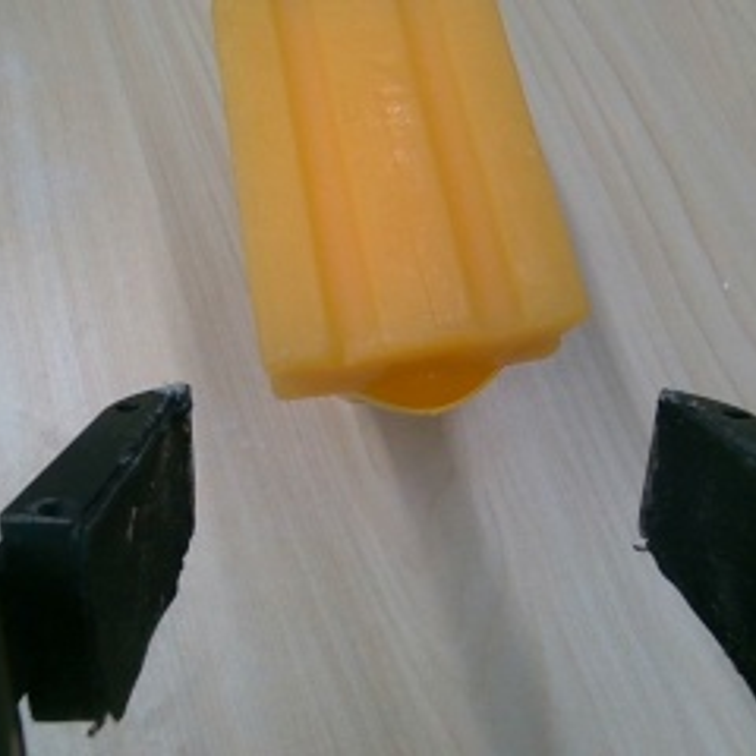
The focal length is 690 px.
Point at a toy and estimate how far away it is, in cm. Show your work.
Position in the image: (395, 190)
Edges: (239, 219), (548, 175)
Size in pixels = sqrt((548 - 239)**2 + (219 - 175)**2) = 312 px
Actual size ~ 7.0 cm
Depth = focal length * actual size / size in pixels = 690 * 7.0 / 312 = 15.5 cm
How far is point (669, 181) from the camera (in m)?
0.25
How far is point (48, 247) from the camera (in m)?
0.25
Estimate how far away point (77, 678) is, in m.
0.07
